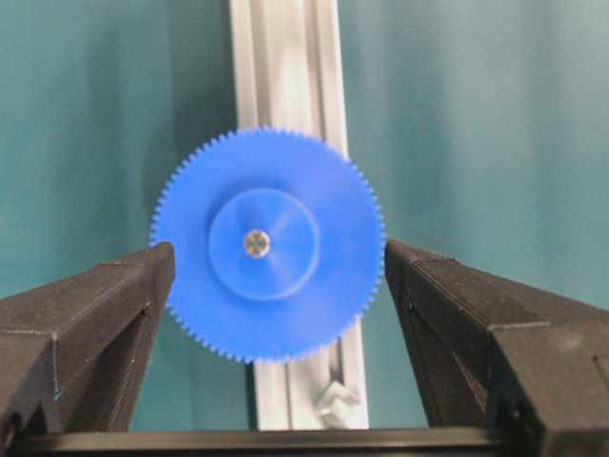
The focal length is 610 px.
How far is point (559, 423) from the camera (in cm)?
8.5
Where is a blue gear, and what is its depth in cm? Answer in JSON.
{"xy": [267, 247], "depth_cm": 29.3}
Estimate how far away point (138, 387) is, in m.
0.142
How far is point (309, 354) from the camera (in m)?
0.335
